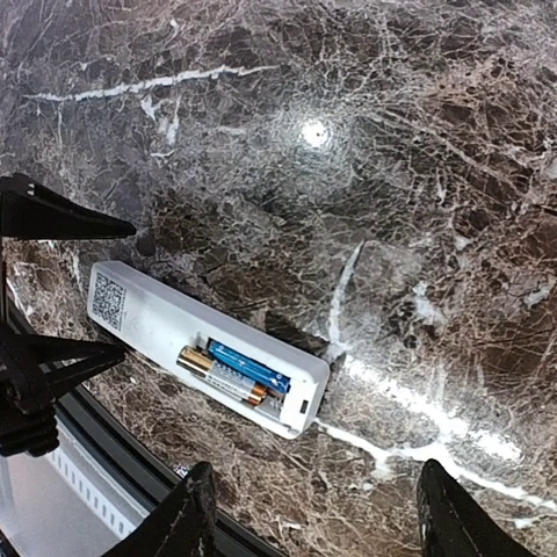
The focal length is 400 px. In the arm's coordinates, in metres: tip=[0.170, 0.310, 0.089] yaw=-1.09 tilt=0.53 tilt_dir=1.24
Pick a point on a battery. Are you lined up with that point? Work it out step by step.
Battery: pixel (214, 371)
Spot straight below the gripper: (385, 387)
Gap right in the image ≈ -0.072 m
Gap up in the image ≈ 0.005 m
Image right, in the arm's axes = (cos(yaw), sin(yaw)) = (cos(-1.09), sin(-1.09)) = (0.462, -0.887)
Image up, in the arm's axes = (-sin(yaw), cos(yaw)) = (0.887, 0.462)
Move = gap right × image right + gap up × image up = -0.072 × (0.462, -0.887) + 0.005 × (0.887, 0.462) = (-0.029, 0.066) m
Goal = tip + move = (0.170, 0.310) + (-0.029, 0.066) = (0.141, 0.376) m
Length of the move = √((-0.029)² + 0.066²) = 0.072 m
Lined up (within 0.02 m)? 0.072 ≥ 0.02, so no
